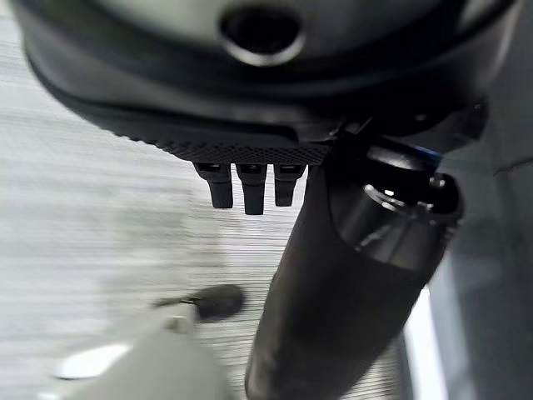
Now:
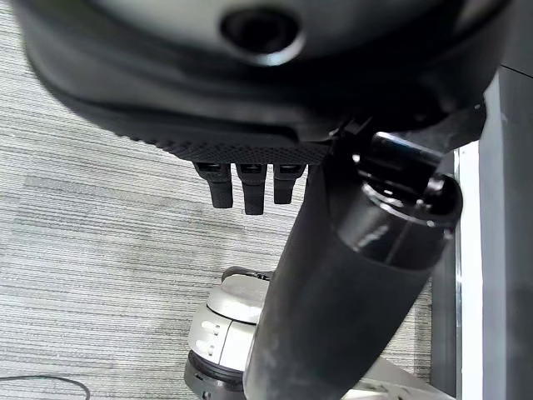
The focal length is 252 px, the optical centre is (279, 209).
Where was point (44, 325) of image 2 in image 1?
out of view
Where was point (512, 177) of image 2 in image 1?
[465, 289]
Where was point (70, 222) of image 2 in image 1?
out of view
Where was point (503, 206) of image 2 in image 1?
[461, 328]
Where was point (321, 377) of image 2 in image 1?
on the gripper
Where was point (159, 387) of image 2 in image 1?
out of view
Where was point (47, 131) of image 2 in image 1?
out of view
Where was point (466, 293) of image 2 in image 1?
out of view
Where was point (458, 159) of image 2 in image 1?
hidden
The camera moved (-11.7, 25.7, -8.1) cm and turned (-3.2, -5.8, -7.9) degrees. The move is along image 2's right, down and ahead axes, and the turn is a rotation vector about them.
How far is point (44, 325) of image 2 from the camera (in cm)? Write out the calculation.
In image 1: out of view, so can't triangulate
Depth: about 47.3 cm
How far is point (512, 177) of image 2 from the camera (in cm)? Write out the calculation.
In image 1: (465, 289)
Lens distortion: small
Corrected for the turn = (465, 289) rotated by (3.2, 5.8, 7.9) degrees = (490, 308)
Shift in y = 308 - 177 = 131 px
Pixels from centre = 308 - 209 = 99 px
Depth = (focal length * move down - pixels from centre * move ahead) / shift = (252 * 25.7 - 99 * (-8.1)) / 131 = (6476.4 - (-801.9)) / 131 = 7278.3 / 131 = 55.6 cm
